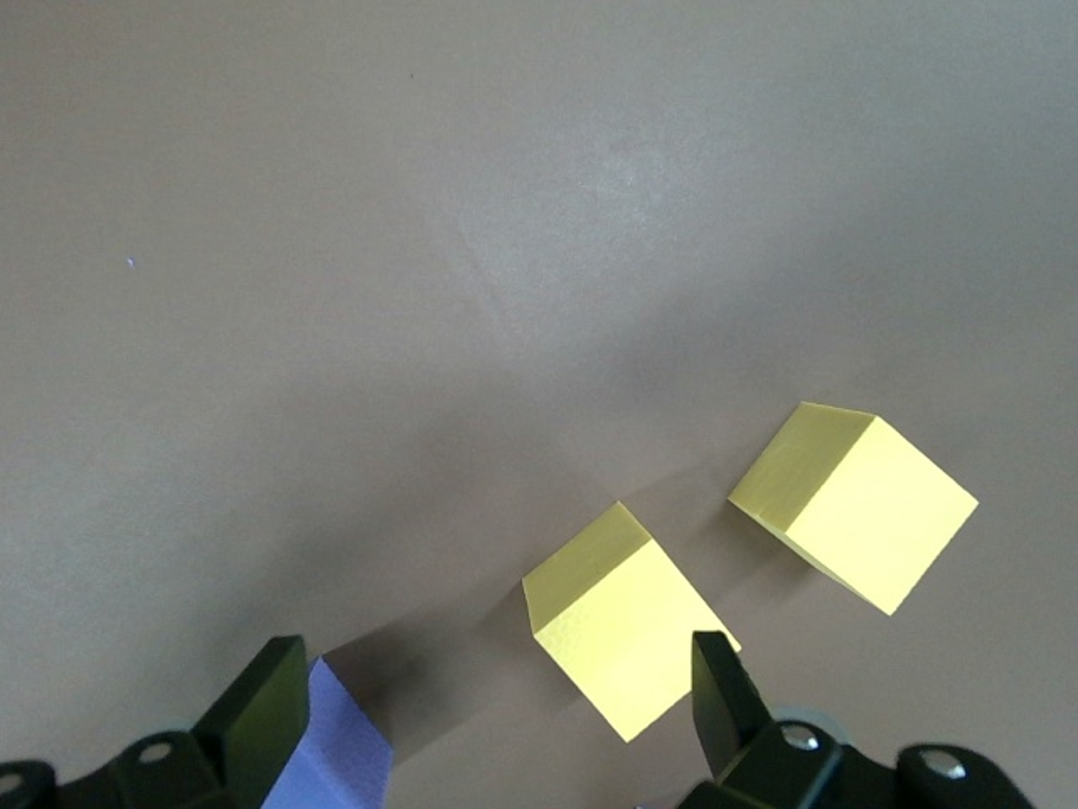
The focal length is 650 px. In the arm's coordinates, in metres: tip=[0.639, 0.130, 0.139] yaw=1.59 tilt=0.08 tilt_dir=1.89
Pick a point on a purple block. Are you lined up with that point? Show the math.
Purple block: pixel (339, 766)
Going straight down, the gripper lands at: (492, 507)
Error right in the picture ≈ -0.066 m
Error up in the picture ≈ -0.096 m
Picture right, in the arm's axes = (cos(yaw), sin(yaw)) = (cos(1.59), sin(1.59)) = (-0.019, 1.000)
Picture up, in the arm's axes = (-sin(yaw), cos(yaw)) = (-1.000, -0.019)
Move = error right · picture right + error up · picture up = -0.066 · (-0.019, 1.000) + (-0.096) · (-1.000, -0.019) = (0.097, -0.064) m
New position = tip + move = (0.639, 0.130) + (0.097, -0.064) = (0.736, 0.066) m
Length of the move = √(0.097² + (-0.064)²) = 0.116 m
Lined up (within 0.02 m)? 0.116 ≥ 0.02, so no
